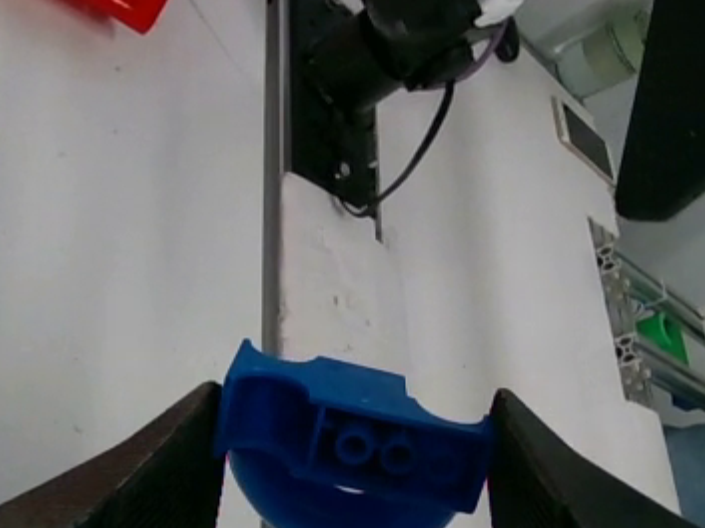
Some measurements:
Input: So how far away from us is the blue lego at column 350, row 465 in this picture? Report lengths in centimeters. No need to be exact. Reply in plain English.
Output: From the viewpoint of this photo, the blue lego at column 350, row 465 is 13 centimeters away.
Input: Which is the closer of the two, point column 232, row 501 or point column 356, row 431? Reply in plain English.
Output: Comparing point column 232, row 501 and point column 356, row 431, the smaller distance from the camera belongs to point column 356, row 431.
Input: Point column 216, row 127 is further than point column 176, row 289 by how much? Report lengths in centimeters. No need to be exact. Reply in plain English.
Output: Relative to point column 176, row 289, point column 216, row 127 is further back by 7 centimeters.
Input: Along the viewing direction, how far away is point column 660, row 175? Report lengths in centimeters. No need to be exact. Reply in plain English.
Output: Point column 660, row 175 has a depth from the camera of 17 centimeters.
Input: Tell me how far into the scene point column 308, row 135 sits, measured from the camera. Report lengths in centimeters. No need to be exact. Reply in plain English.
Output: Point column 308, row 135 sits 56 centimeters from the camera.
Input: Point column 576, row 243 is how far from the camera? Report lengths in centimeters. No need to be exact. Reply in plain English.
Output: The depth at point column 576, row 243 is 89 centimeters.
Input: From point column 660, row 175, how far is the blue lego at column 350, row 465? Report lengths in centimeters. No need to be exact. Reply in plain English.
Output: The distance from point column 660, row 175 to the blue lego at column 350, row 465 is 9 centimeters.
